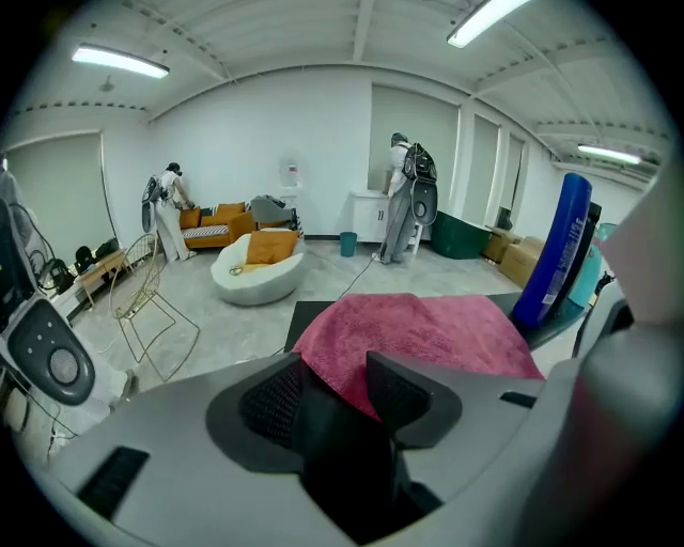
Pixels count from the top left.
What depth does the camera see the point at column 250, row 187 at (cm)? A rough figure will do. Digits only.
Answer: 227
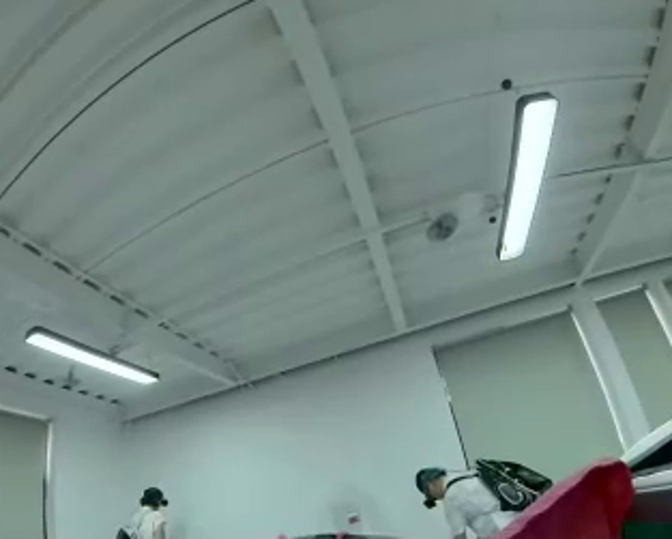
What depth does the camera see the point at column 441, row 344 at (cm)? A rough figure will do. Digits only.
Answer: 322
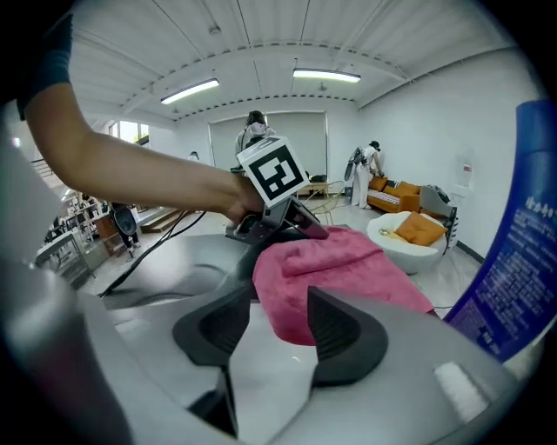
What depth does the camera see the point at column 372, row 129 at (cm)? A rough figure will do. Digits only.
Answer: 269
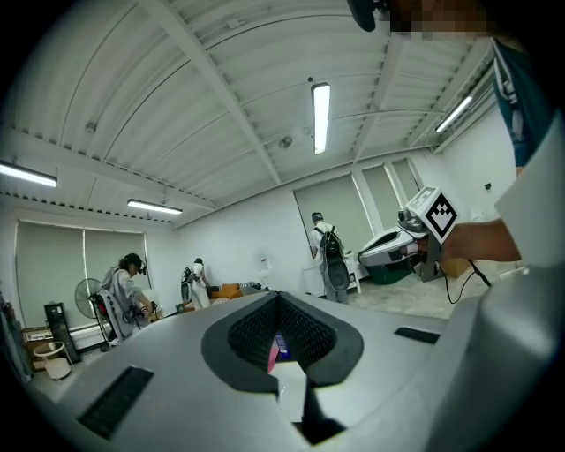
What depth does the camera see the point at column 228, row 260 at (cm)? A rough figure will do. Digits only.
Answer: 347
